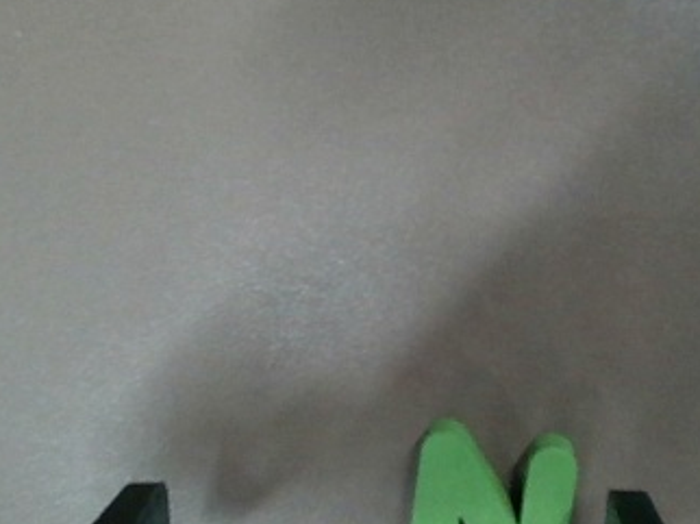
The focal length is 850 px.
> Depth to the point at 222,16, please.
The depth is 16.6 cm.
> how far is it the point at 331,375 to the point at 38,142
~7.5 cm
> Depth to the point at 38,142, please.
The point at 38,142 sits about 17.4 cm away.
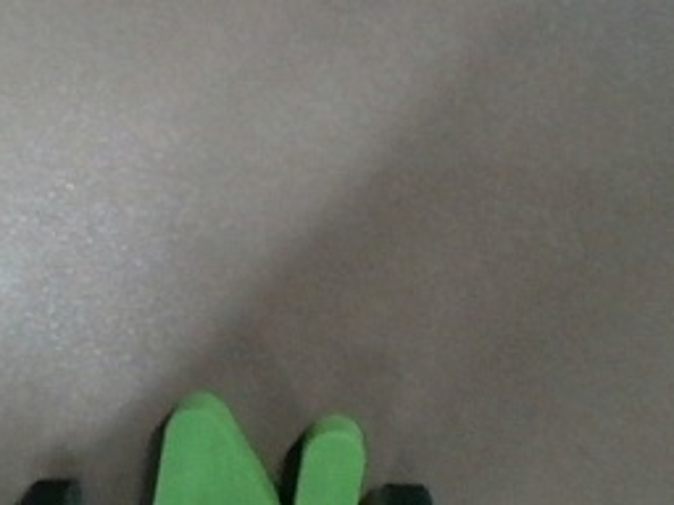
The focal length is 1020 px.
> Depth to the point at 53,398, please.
The depth is 15.5 cm.
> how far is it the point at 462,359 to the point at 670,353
~3.2 cm
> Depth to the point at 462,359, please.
The point at 462,359 sits about 15.7 cm away.
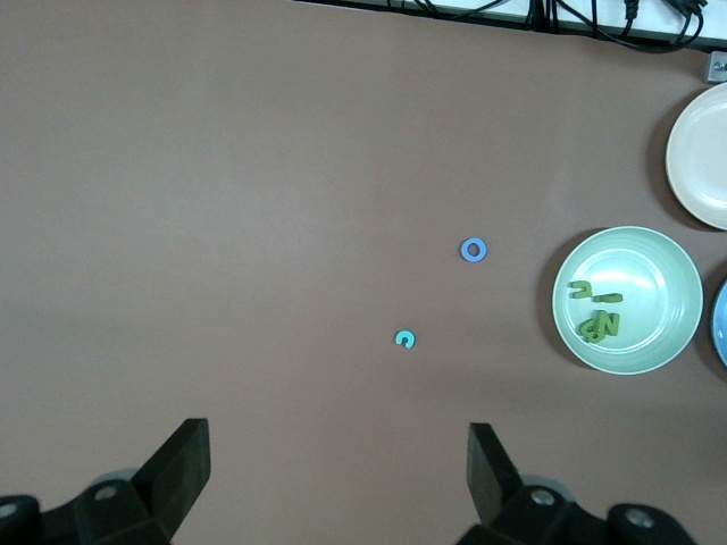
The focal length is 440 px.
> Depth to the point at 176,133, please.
The depth is 61.3 cm.
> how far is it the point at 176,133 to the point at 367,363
~41.9 cm
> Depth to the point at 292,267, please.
The point at 292,267 sits about 61.5 cm away.
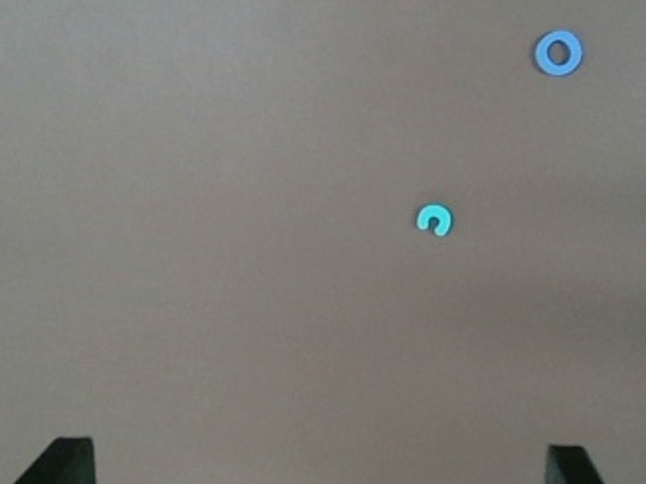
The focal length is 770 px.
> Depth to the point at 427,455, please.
The depth is 62.1 cm.
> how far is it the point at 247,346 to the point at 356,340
~8.6 cm
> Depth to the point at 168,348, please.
The point at 168,348 sits about 62.3 cm away.
